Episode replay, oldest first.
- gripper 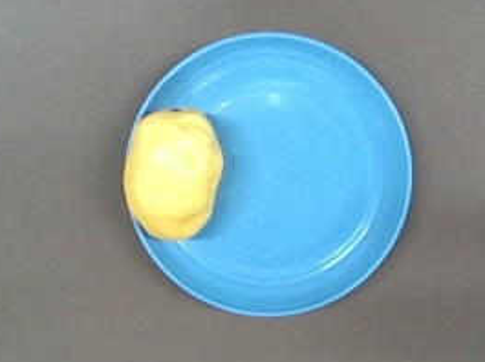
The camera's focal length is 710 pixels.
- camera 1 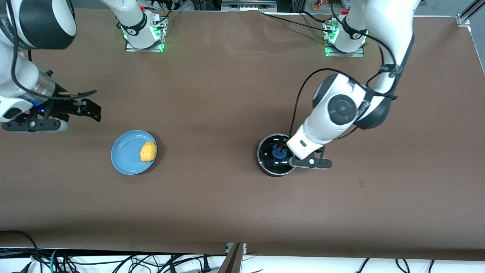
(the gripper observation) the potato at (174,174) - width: 2.4 in
